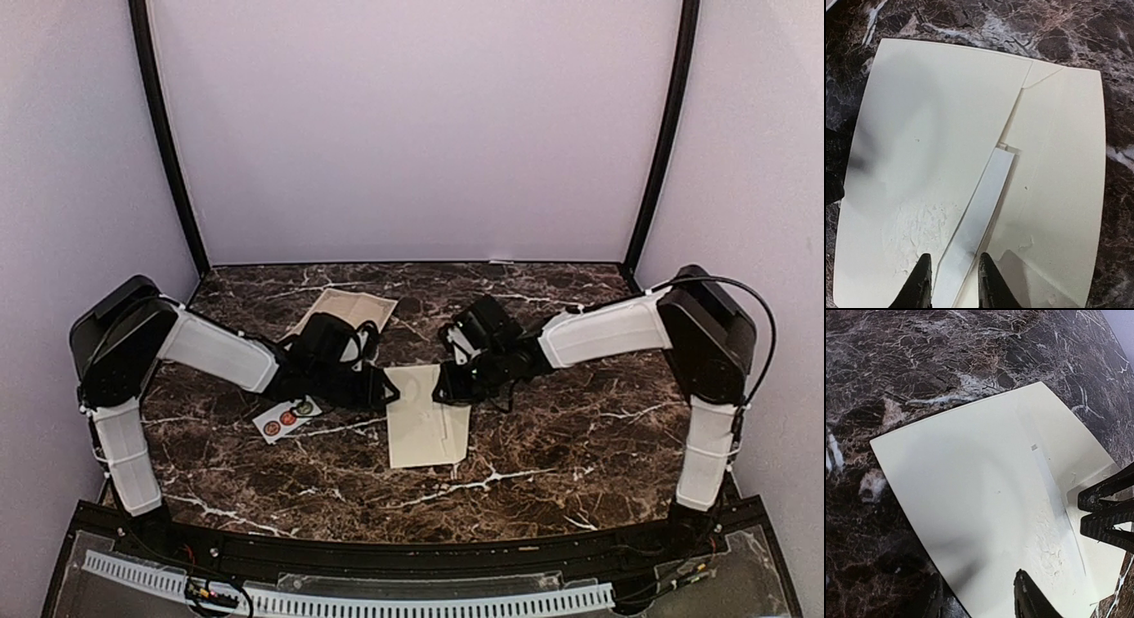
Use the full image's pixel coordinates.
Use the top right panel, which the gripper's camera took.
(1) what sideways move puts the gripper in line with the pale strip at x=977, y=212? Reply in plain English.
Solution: The horizontal offset in the image from the tool tip to the pale strip at x=977, y=212 is 0.010 metres right.
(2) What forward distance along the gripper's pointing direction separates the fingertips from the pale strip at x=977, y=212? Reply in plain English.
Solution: The axial distance from the jaws to the pale strip at x=977, y=212 is 0.021 metres.
